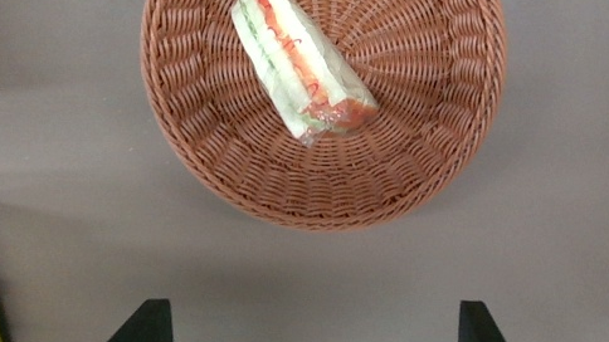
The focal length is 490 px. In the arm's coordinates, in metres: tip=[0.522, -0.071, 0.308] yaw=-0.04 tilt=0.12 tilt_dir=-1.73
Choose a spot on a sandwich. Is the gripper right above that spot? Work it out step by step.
Sandwich: at (300, 57)
Spot straight below the gripper: (345, 115)
Error right in the picture: about -0.028 m
Error up in the picture: about 0.064 m
Picture right, in the arm's axes = (cos(yaw), sin(yaw)) = (cos(-0.04), sin(-0.04)) = (0.999, -0.040)
Picture up, in the arm's axes = (-sin(yaw), cos(yaw)) = (0.040, 0.999)
Move = error right * picture right + error up * picture up = -0.028 * (0.999, -0.040) + 0.064 * (0.040, 0.999) = (-0.025, 0.065) m
New position = tip + move = (0.522, -0.071) + (-0.025, 0.065) = (0.497, -0.006) m
Length of the move = sqrt((-0.025)^2 + 0.065^2) = 0.070 m
Lined up (within 0.02 m)? 0.070 >= 0.02, so no
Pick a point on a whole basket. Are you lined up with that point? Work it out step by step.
Whole basket: at (322, 44)
Spot straight below the gripper: (345, 115)
Error right in the picture: about -0.012 m
Error up in the picture: about 0.073 m
Picture right, in the arm's axes = (cos(yaw), sin(yaw)) = (cos(-0.04), sin(-0.04)) = (0.999, -0.040)
Picture up, in the arm's axes = (-sin(yaw), cos(yaw)) = (0.040, 0.999)
Move = error right * picture right + error up * picture up = -0.012 * (0.999, -0.040) + 0.073 * (0.040, 0.999) = (-0.009, 0.073) m
New position = tip + move = (0.522, -0.071) + (-0.009, 0.073) = (0.513, 0.002) m
Length of the move = sqrt((-0.009)^2 + 0.073^2) = 0.074 m
Lined up (within 0.02 m)? 0.074 >= 0.02, so no
